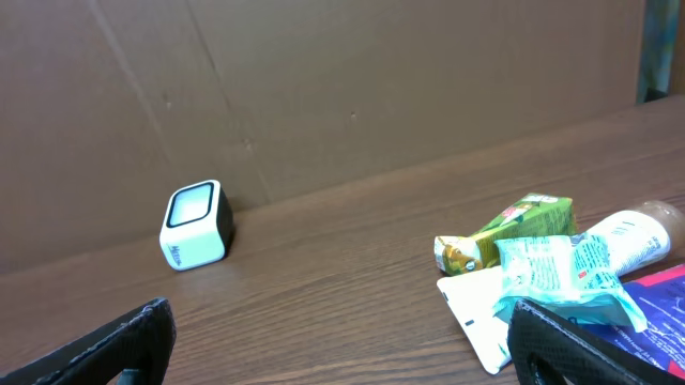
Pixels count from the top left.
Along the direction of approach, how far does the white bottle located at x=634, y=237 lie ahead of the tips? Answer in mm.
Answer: About 158 millimetres.
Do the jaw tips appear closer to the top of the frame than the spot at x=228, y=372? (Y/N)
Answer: Y.
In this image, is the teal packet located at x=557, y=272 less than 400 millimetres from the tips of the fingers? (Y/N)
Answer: Y.
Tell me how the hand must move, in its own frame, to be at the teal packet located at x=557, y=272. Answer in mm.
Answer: 145 millimetres to the right / 74 millimetres down / 116 millimetres forward.
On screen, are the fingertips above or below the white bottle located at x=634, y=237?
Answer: Below.
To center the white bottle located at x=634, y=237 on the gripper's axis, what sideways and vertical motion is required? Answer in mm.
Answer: 228 millimetres to the right / 73 millimetres down.
